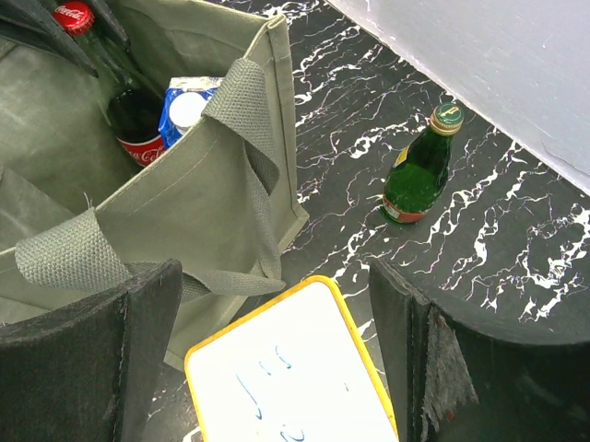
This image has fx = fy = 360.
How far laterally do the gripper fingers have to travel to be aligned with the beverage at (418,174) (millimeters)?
145 millimeters to the right
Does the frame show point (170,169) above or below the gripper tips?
Above
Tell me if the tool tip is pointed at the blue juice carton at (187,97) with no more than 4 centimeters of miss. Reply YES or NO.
NO
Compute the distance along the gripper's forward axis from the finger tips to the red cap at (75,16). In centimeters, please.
Approximately 19.3 centimeters
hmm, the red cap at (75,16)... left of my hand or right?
Left
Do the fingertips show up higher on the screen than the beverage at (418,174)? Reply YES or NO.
NO
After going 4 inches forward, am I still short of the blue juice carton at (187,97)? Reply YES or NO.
YES
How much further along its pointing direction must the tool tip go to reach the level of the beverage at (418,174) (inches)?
Approximately 8.1 inches
